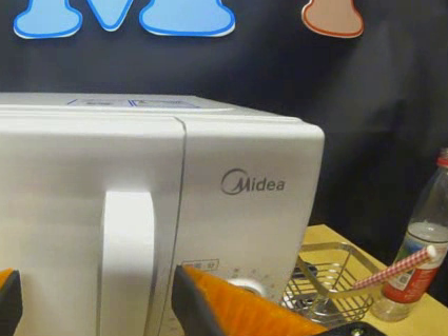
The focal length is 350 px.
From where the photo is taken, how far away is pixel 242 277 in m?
0.169

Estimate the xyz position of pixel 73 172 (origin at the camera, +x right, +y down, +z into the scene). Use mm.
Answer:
(-58, 2, 125)

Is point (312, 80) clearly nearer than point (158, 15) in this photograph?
No

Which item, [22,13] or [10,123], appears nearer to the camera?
[10,123]

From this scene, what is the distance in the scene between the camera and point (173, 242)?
149mm

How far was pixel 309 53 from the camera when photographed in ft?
1.743

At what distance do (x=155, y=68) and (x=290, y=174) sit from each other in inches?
15.30

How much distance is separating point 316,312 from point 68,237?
0.239m

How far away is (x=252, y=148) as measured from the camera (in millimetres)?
144

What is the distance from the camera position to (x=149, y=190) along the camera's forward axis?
13.7 centimetres

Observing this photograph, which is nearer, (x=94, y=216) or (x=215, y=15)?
(x=94, y=216)

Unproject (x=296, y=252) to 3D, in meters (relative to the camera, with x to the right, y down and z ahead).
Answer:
(0.040, 0.049, 0.173)

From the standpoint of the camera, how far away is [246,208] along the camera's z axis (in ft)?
0.505

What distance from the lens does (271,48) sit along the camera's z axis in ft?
1.688

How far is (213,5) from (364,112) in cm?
32.4

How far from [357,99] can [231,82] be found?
9.19 inches

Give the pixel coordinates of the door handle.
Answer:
(127,293)

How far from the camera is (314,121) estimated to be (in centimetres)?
55.6
